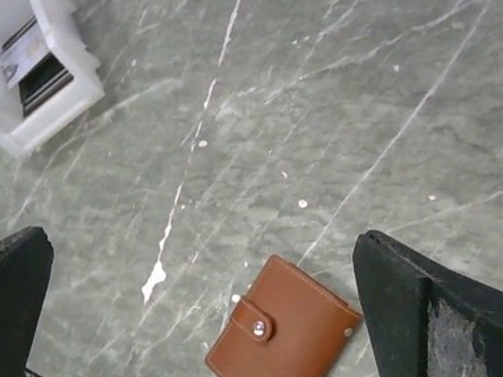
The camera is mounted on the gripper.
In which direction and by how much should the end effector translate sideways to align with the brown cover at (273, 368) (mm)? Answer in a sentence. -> The left/right displacement of the brown cover at (273, 368) relative to the tool tip is 42 mm to the right.
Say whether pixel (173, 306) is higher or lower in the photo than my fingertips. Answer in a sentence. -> Pixel (173, 306) is lower in the photo.
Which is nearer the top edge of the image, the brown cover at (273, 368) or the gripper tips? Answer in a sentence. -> The gripper tips are closer to the top edge than the brown cover at (273, 368).
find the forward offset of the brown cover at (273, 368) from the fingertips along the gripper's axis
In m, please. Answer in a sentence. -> The approach depth from the fingertips to the brown cover at (273, 368) is about 0.052 m.
